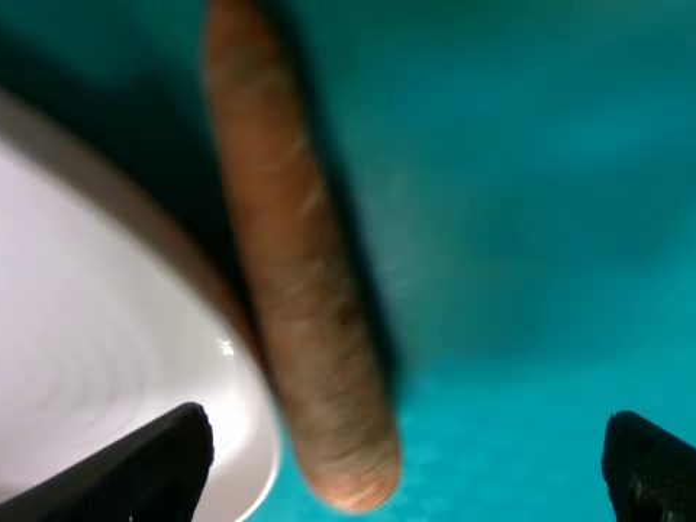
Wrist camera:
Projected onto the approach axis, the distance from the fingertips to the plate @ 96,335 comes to 3 cm.
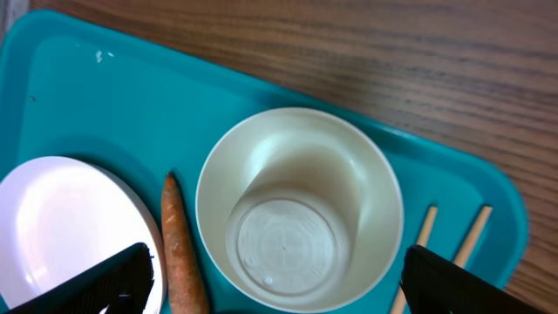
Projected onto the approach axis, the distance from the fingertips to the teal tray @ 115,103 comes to 16 cm.
